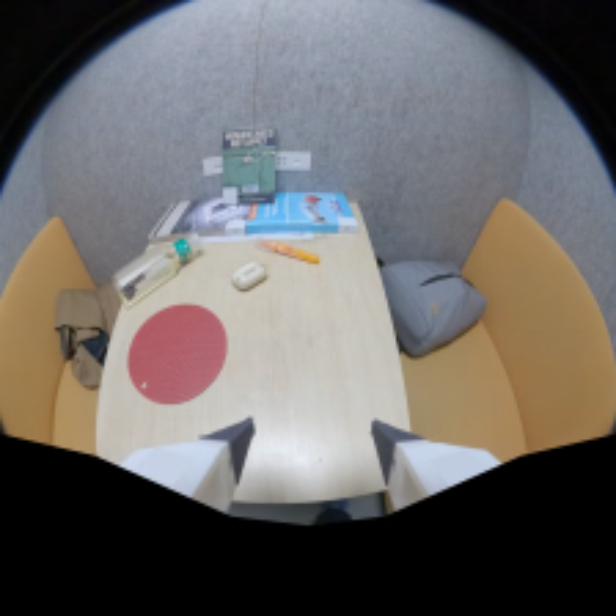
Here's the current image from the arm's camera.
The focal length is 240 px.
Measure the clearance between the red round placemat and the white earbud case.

~60mm

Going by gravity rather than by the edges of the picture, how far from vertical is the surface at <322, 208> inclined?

~88 deg

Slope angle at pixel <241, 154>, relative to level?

~74 deg

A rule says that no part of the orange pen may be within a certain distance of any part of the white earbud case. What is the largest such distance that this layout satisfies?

~70mm

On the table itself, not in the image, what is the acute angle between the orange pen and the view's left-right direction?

~24 deg

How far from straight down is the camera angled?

~41 deg

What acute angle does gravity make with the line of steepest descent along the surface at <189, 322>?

~88 deg

